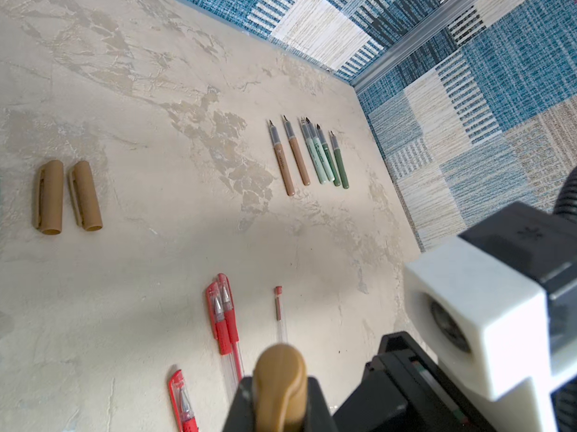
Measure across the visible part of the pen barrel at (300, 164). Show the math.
Actual size ~ 8.4 cm
Edge pixels: (291, 136), (308, 185)
Apparent size = sqrt((308 - 291)**2 + (185 - 136)**2) = 52 px
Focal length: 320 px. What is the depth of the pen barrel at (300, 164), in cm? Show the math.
Depth = focal length * actual size / apparent size = 320 * 8.4 / 52 = 51.7 cm
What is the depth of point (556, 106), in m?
0.637
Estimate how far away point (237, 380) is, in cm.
31.0
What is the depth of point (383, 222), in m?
0.680
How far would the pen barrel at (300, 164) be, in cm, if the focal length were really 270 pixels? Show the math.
Depth = focal length * actual size / apparent size = 270 * 8.4 / 52 = 43.6 cm
